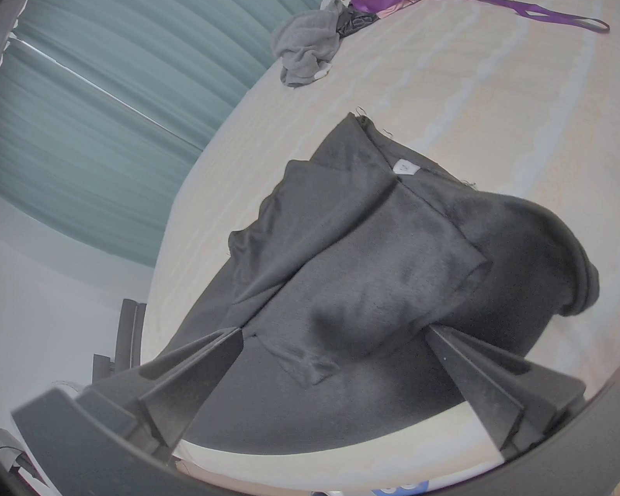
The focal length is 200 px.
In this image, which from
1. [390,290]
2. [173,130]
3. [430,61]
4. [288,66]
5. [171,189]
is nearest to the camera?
[390,290]

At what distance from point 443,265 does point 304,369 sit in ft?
0.331

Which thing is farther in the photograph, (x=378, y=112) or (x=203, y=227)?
(x=203, y=227)

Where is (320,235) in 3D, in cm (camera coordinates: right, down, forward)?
(0.8, -0.9, 14.3)

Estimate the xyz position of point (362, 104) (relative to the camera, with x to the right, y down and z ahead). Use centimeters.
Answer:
(5.6, -16.1, 18.8)

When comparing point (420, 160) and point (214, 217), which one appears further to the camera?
point (214, 217)

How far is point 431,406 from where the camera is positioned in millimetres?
70

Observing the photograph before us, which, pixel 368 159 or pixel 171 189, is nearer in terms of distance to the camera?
pixel 368 159

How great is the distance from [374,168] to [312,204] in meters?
0.061

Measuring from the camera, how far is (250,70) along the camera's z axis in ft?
3.587

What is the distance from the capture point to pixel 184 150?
1409mm

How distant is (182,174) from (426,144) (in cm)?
197.3

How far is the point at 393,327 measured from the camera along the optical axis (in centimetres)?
9.2

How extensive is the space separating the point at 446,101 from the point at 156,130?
189.6 cm

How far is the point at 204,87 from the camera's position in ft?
3.582

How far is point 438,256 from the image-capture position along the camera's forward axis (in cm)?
8.6

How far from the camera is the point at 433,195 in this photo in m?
0.099

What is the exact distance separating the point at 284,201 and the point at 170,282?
0.551 m

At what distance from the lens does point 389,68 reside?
0.176m

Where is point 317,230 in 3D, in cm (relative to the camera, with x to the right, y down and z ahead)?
(0.6, -1.3, 14.6)

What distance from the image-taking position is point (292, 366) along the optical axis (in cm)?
12.3

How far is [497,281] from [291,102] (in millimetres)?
419

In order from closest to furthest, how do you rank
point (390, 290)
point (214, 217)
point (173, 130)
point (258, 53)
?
point (390, 290) → point (214, 217) → point (258, 53) → point (173, 130)
